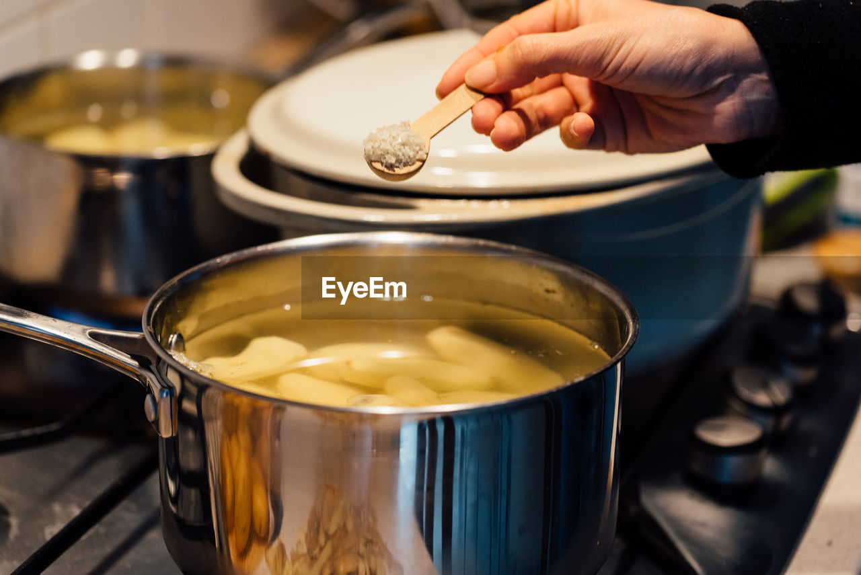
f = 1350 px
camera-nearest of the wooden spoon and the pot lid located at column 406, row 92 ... the wooden spoon
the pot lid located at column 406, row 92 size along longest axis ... 231 mm
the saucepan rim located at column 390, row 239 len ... 217 mm
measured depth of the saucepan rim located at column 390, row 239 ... 621 mm
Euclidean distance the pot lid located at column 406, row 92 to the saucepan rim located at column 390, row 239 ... 127 mm
